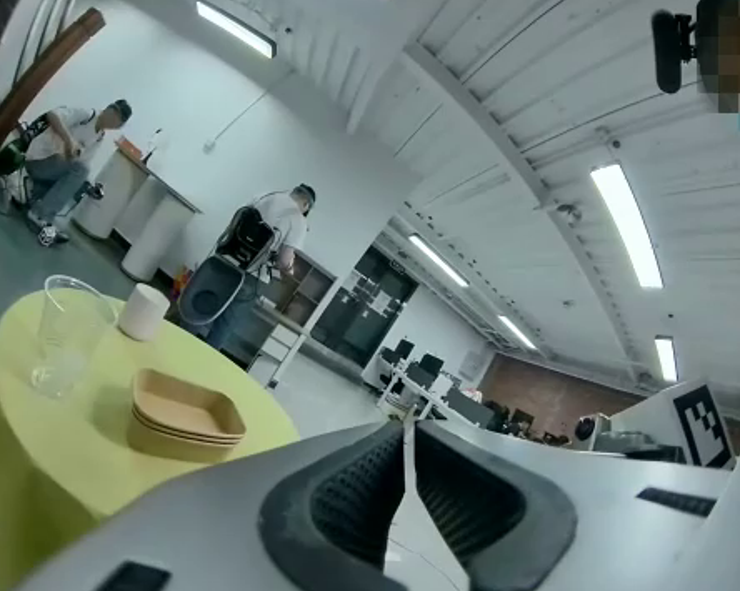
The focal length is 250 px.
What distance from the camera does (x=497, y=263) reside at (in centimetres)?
320.5

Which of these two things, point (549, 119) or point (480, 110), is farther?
point (480, 110)

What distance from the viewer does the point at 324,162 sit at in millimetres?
2344

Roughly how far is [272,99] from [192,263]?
1.757m

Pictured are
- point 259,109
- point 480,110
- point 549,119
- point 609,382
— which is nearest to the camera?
point 549,119

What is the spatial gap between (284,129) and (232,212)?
3.118 feet

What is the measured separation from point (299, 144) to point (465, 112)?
1582mm

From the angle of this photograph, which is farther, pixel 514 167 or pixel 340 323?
pixel 340 323

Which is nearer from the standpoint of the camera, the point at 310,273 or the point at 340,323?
the point at 310,273

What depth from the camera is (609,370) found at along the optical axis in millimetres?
3287

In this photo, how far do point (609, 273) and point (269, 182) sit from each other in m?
3.455

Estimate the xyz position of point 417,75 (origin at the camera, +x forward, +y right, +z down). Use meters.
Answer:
(1.391, 0.277, -1.506)

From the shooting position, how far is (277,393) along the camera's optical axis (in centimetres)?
230.0

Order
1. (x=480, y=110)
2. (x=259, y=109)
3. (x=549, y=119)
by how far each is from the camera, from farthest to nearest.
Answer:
1. (x=259, y=109)
2. (x=480, y=110)
3. (x=549, y=119)

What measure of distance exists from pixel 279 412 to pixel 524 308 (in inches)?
168.92

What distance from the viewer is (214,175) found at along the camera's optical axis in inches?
79.86

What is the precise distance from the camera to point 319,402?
2738 mm

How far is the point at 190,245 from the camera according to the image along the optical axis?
201.0 cm

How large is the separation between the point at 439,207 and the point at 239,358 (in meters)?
2.733

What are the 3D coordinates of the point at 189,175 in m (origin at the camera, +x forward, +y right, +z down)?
(1.949, -1.641, -1.068)

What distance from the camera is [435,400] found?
9.855 feet

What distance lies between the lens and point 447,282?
4079 millimetres

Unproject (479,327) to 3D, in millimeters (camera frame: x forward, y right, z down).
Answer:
(4507, 2075, 607)
